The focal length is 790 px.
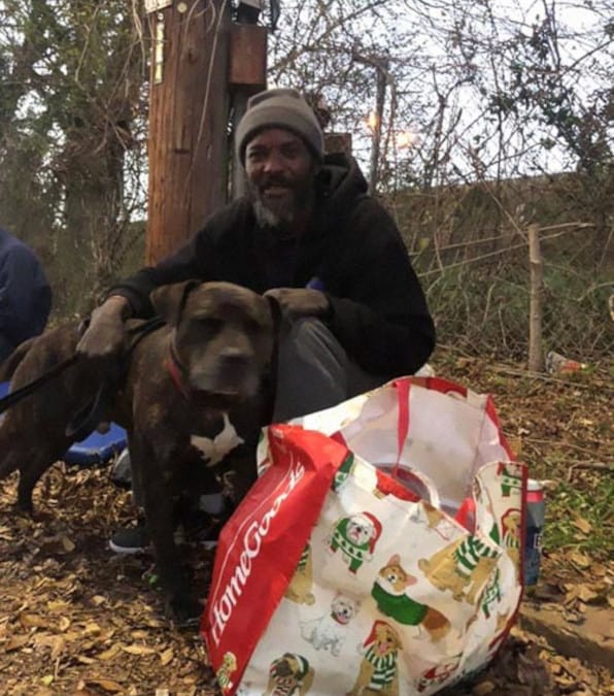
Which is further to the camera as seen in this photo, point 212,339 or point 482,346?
point 482,346

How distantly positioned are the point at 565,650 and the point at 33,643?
1589 millimetres

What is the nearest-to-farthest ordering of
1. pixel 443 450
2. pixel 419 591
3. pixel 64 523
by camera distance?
pixel 419 591
pixel 443 450
pixel 64 523

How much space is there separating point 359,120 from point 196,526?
14.3ft

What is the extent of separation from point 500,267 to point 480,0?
7.06ft

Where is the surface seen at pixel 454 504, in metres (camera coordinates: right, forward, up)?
(0.41, 2.22, -0.44)

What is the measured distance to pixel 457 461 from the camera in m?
2.21

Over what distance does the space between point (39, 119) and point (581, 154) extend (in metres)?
5.50

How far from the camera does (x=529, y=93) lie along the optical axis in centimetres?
715

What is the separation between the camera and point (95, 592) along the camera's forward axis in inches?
106

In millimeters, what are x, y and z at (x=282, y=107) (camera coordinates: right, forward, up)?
(-90, 2957, 897)

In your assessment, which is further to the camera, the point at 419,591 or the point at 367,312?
the point at 367,312

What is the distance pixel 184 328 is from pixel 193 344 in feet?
0.21

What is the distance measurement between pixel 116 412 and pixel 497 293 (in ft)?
14.0

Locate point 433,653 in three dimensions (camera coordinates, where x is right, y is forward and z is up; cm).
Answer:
(29, 179, -69)

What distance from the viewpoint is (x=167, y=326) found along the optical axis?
9.18ft

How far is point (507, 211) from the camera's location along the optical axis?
6.83 metres

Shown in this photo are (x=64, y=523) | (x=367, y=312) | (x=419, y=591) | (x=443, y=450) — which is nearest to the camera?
(x=419, y=591)

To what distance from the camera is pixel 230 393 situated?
2.28 metres

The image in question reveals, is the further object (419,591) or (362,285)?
(362,285)

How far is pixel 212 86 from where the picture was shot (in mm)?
3443

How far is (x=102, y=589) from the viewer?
8.89ft

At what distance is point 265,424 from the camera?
2.61 m
